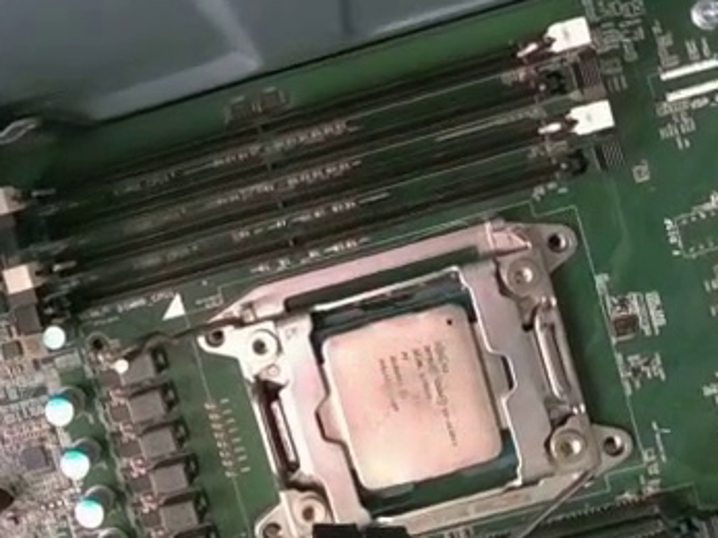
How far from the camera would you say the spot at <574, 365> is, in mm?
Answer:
218 millimetres.
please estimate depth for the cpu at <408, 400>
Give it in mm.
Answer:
214 millimetres.
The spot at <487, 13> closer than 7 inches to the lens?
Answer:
Nope.
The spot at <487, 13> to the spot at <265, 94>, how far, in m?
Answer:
0.061 metres.
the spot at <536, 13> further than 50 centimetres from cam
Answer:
Nope.
